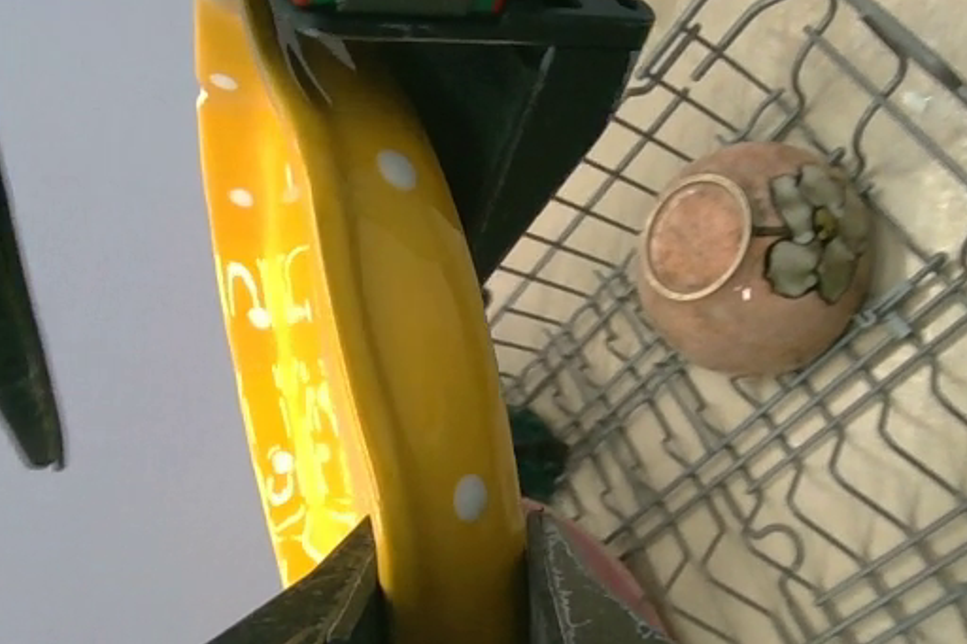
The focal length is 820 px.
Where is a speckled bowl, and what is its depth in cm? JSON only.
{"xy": [750, 274], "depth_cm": 39.6}
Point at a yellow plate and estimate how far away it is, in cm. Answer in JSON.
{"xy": [350, 293], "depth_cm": 11.0}
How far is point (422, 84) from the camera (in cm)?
14.6
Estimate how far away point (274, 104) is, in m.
0.122
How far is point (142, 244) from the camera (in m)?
0.677
